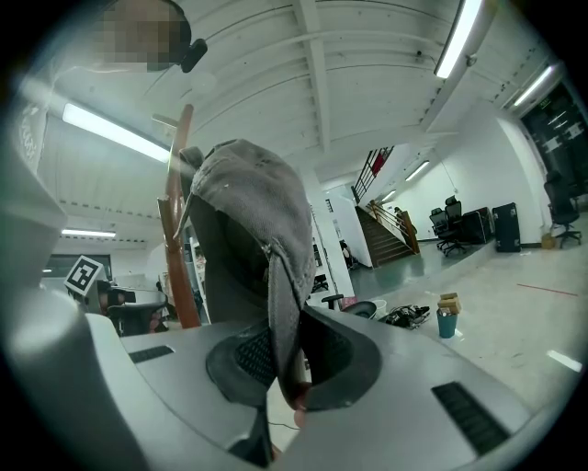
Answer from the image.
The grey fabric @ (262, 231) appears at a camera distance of 0.08 metres.
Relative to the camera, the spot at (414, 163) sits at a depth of 3.10 metres.
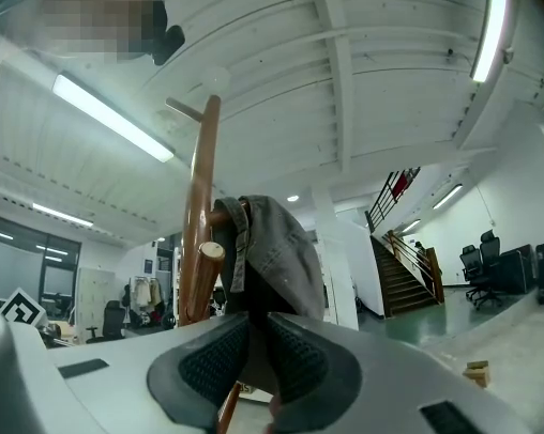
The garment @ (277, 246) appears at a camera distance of 0.16 metres.
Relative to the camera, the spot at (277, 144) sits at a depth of 1.93 metres.
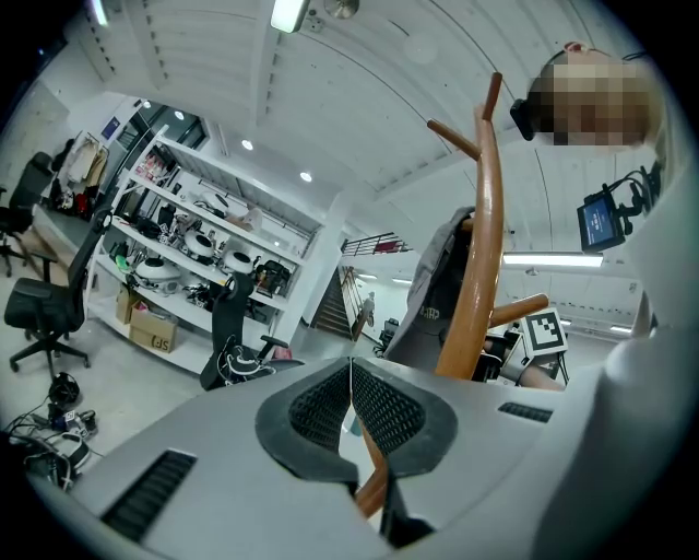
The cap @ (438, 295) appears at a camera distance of 0.30 metres.
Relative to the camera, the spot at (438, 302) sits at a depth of 0.29 metres.
